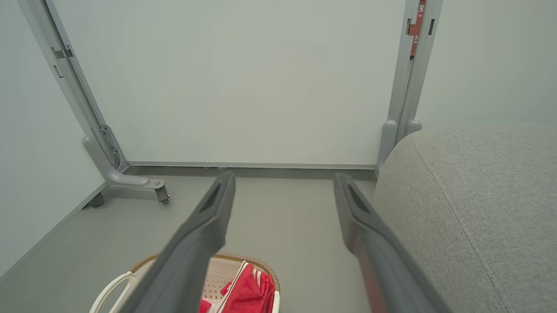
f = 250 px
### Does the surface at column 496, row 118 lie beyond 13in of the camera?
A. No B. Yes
B

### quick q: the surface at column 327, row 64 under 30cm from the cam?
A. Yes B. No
B

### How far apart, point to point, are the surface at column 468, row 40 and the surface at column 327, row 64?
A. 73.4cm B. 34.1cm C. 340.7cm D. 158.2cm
B

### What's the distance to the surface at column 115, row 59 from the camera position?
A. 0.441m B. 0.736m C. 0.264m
B

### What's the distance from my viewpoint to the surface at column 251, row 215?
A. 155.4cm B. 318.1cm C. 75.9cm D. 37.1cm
C

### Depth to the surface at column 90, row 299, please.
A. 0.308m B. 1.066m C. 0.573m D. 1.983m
C

